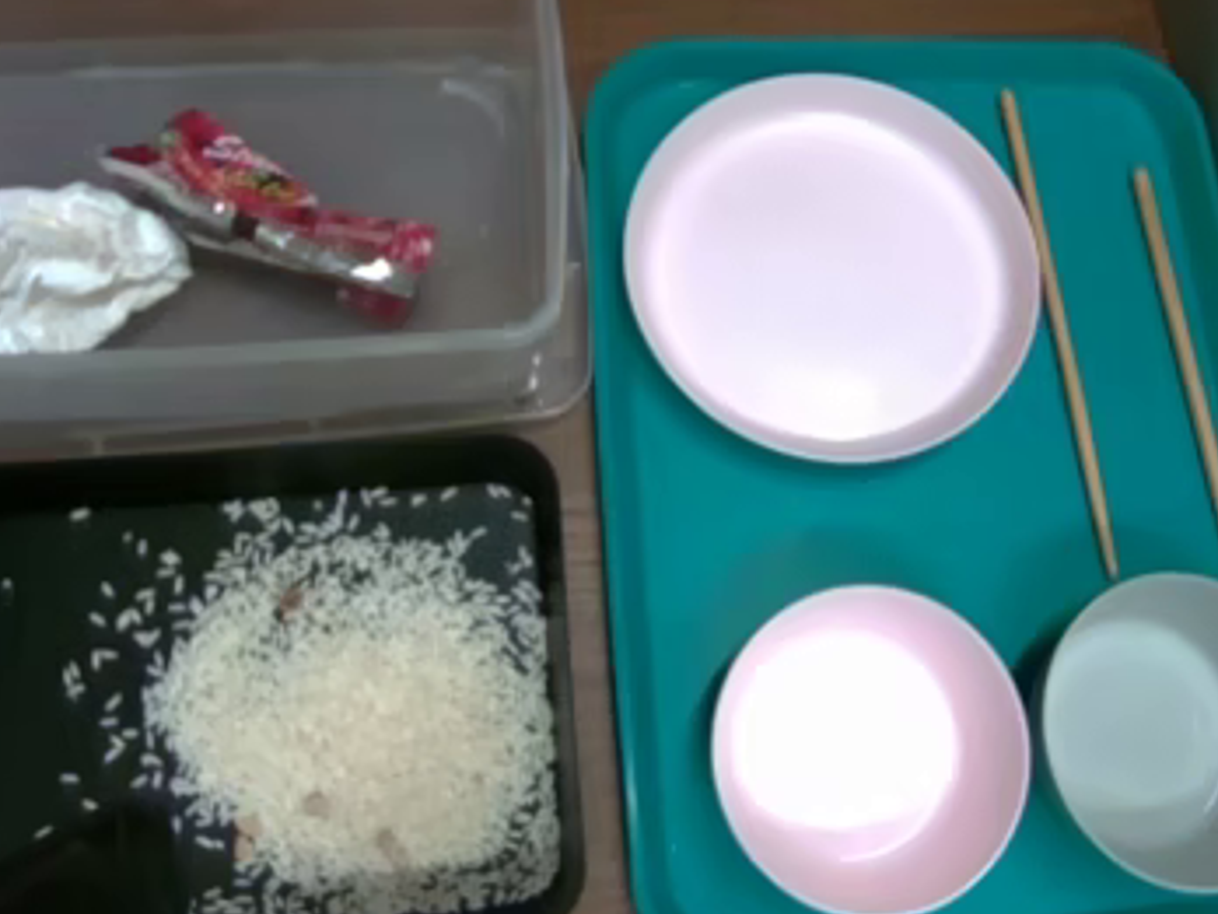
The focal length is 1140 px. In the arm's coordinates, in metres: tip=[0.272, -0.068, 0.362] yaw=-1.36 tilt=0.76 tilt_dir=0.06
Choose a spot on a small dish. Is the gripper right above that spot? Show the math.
Small dish: at (873, 740)
Spot straight below the gripper: (584, 813)
Offset right in the image ≈ 0.113 m
Offset up in the image ≈ 0.029 m
Image right, in the arm's axes = (cos(yaw), sin(yaw)) = (cos(-1.36), sin(-1.36)) = (0.209, -0.978)
Image up, in the arm's axes = (-sin(yaw), cos(yaw)) = (0.978, 0.209)
Move = offset right · image right + offset up · image up = 0.113 · (0.209, -0.978) + 0.029 · (0.978, 0.209) = (0.052, -0.104) m
Goal = tip + move = (0.272, -0.068) + (0.052, -0.104) = (0.324, -0.172) m
Length of the move = √(0.052² + (-0.104)²) = 0.116 m
Lined up (within 0.02 m)? 0.116 ≥ 0.02, so no
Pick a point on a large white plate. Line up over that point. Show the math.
Large white plate: at (834, 257)
Spot straight below the gripper: (584, 813)
Offset right in the image ≈ 0.101 m
Offset up in the image ≈ 0.242 m
Image right, in the arm's axes = (cos(yaw), sin(yaw)) = (cos(-1.36), sin(-1.36)) = (0.209, -0.978)
Image up, in the arm's axes = (-sin(yaw), cos(yaw)) = (0.978, 0.209)
Move = offset right · image right + offset up · image up = 0.101 · (0.209, -0.978) + 0.242 · (0.978, 0.209) = (0.258, -0.048) m
Goal = tip + move = (0.272, -0.068) + (0.258, -0.048) = (0.530, -0.116) m
Length of the move = √(0.258² + (-0.048)²) = 0.262 m
Already lined up (within 0.02 m)? 0.262 ≥ 0.02, so no
